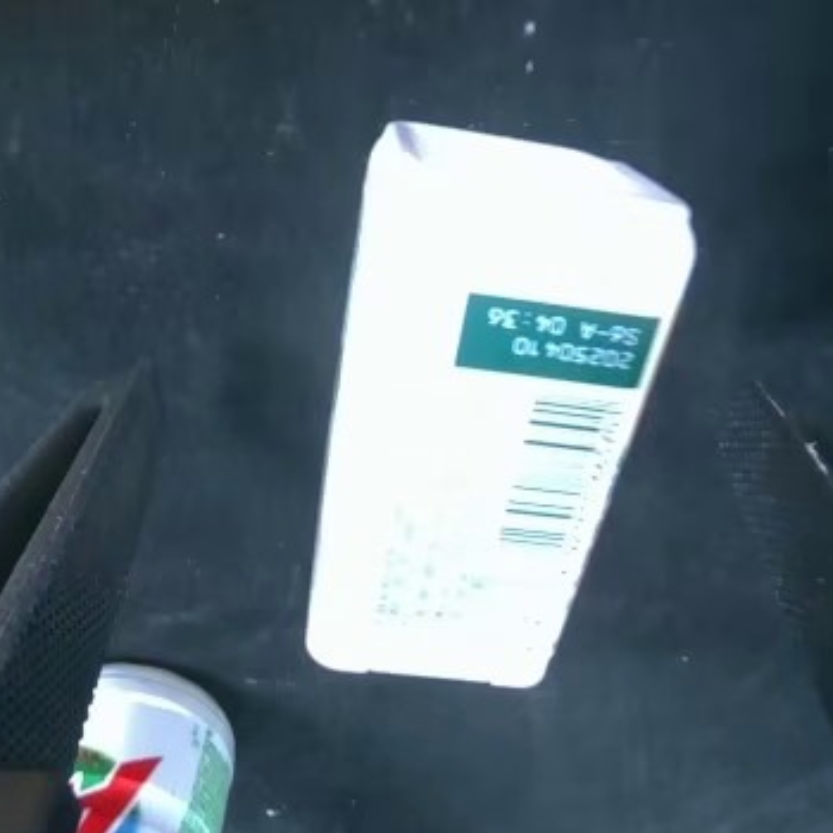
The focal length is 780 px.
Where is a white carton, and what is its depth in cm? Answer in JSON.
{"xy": [524, 253], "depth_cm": 8.9}
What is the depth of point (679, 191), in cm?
12.4
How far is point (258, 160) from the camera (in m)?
0.123
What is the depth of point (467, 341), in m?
0.094
